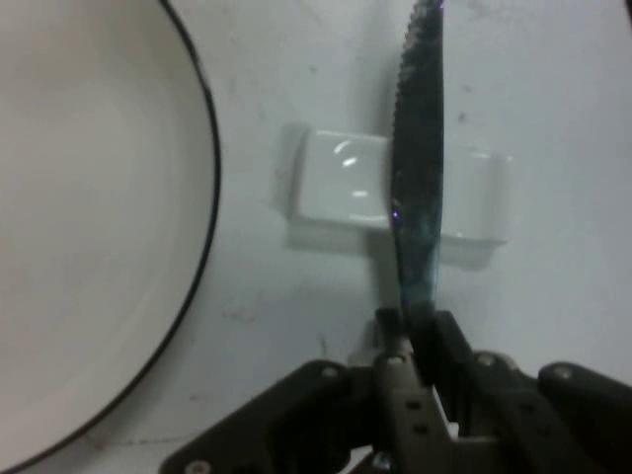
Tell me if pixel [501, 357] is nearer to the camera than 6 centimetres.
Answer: No
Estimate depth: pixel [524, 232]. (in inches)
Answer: ~8.1 inches
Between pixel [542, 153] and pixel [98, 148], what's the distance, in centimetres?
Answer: ~14.9 centimetres
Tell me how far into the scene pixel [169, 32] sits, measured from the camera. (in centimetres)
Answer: ~17.7 centimetres
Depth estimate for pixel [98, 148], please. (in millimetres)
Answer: ~191 millimetres
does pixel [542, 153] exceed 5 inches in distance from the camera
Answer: Yes
